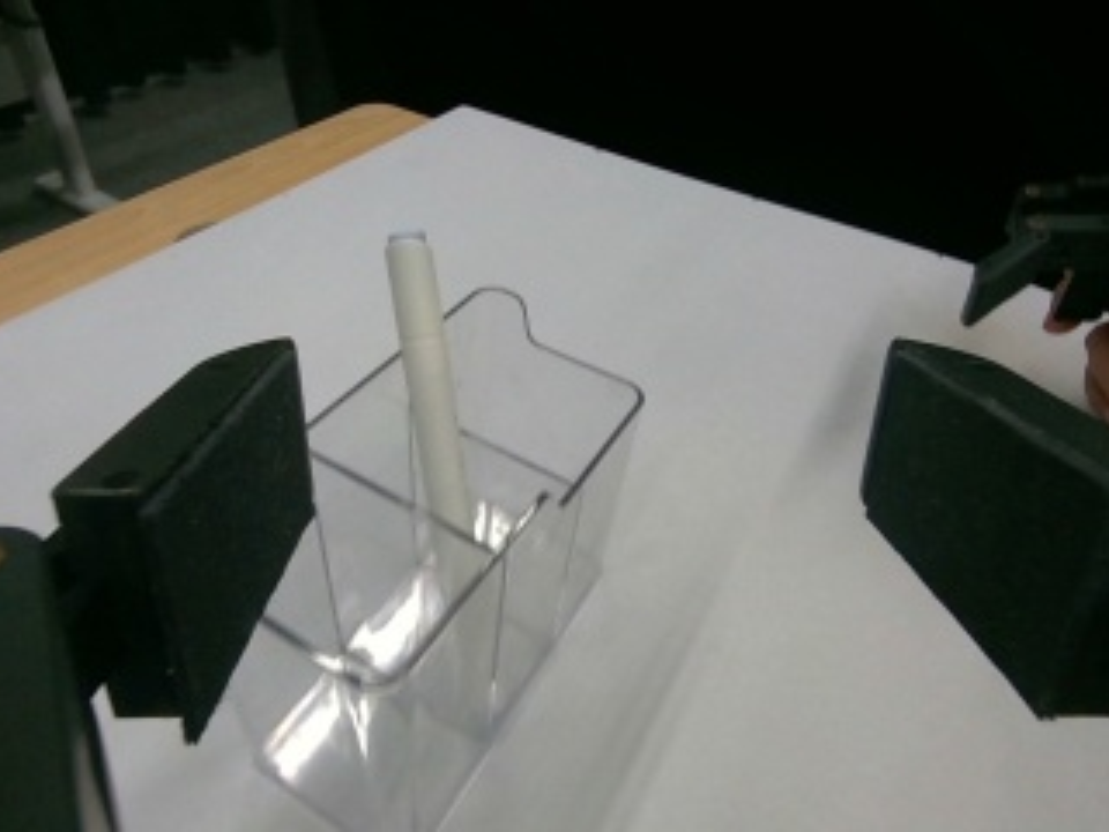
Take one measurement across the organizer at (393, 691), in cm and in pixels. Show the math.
Physical size ~ 15.0 cm
Edges: (279, 782), (547, 349)
Size in the image = sqrt((547 - 279)**2 + (782 - 349)**2) = 509 px
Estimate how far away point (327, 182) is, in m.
0.50
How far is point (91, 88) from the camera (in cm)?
211.4
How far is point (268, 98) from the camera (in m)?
2.30
